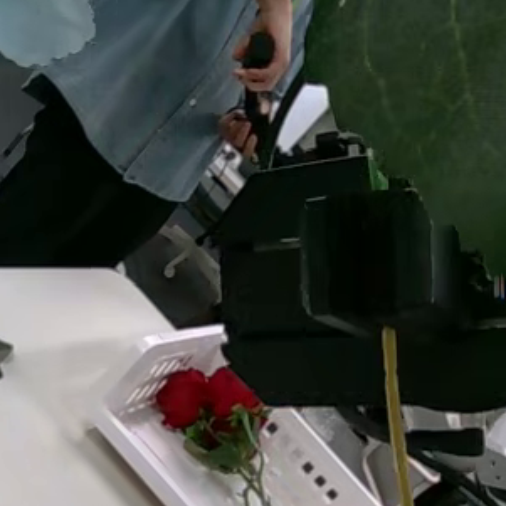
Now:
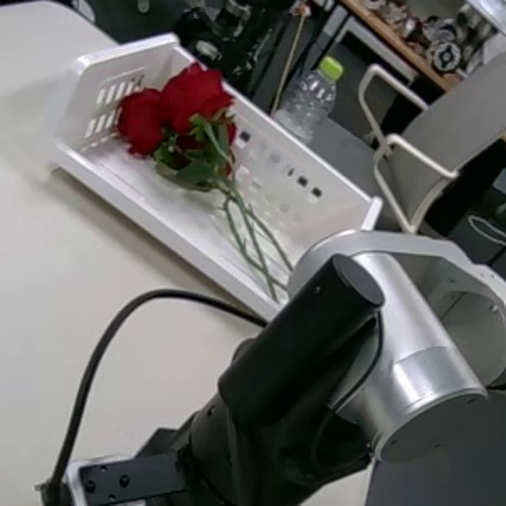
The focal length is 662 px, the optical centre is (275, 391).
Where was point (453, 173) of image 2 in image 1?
[435, 479]
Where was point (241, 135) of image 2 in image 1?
[269, 425]
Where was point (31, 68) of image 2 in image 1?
[86, 327]
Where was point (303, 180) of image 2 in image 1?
[321, 479]
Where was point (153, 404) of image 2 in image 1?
out of view
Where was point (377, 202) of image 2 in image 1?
out of view
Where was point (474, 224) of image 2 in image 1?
out of view
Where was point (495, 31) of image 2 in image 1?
hidden
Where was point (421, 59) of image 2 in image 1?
hidden
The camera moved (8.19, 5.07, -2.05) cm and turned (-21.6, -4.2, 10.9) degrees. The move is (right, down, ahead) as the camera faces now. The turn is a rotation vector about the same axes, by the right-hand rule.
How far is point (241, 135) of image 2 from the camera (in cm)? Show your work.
Same point in image 1: (269, 425)
Lens distortion: small
With the camera's turn undone = (269, 425) rotated by (21.6, 4.2, -10.9) degrees = (301, 164)
Shift in x = 301 - 241 = 60 px
Pixels from centre = 301 - 275 = 26 px
Depth = (focal length * move right - pixels from centre * move ahead) / shift = (662 * 8.19 - 26 * (-2.05)) / 60 = (5421.78 - (-53.3)) / 60 = 5475.08 / 60 = 91.3 cm
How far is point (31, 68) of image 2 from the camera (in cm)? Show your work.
Same point in image 1: (86, 327)
Lens distortion: too large to triangulate
Depth by eye ≈ 85.9 cm
